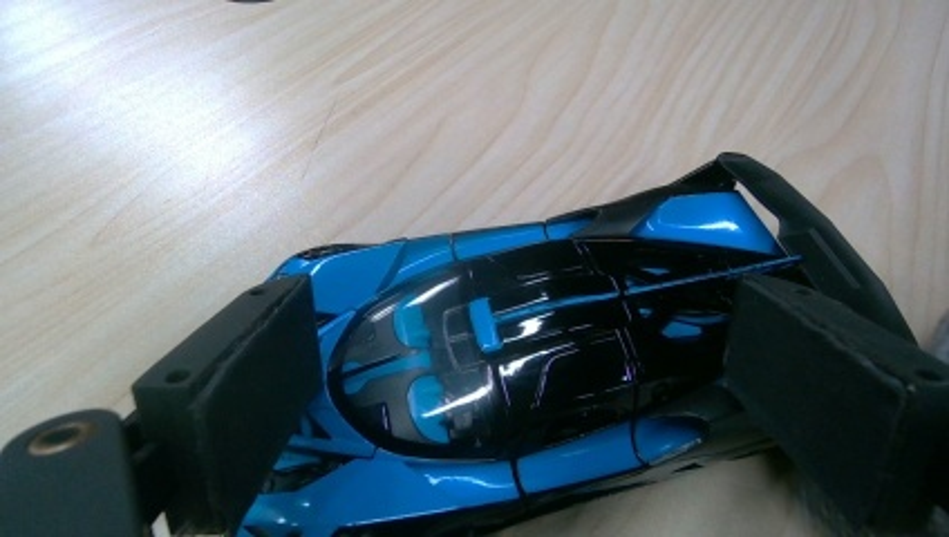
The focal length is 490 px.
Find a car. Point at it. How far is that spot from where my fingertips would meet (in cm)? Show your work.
Where the fingertips would meet: pixel (516, 301), depth: about 11.4 cm
Car: pixel (522, 394), depth: about 9.0 cm
Forward = object depth - fingertip depth = 9.0 - 11.4 = -2.4 cm
Right of the fingertips: about -0.1 cm
Down from the fingertips: about 1.6 cm
Total distance = sqrt(forward^2 + right^2 + down^2) = sqrt((-2.4)^2 + (-0.1)^2 + 1.6^2) = 2.9 cm
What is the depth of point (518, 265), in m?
0.11
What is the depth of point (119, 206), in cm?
15.0
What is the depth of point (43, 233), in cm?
14.3
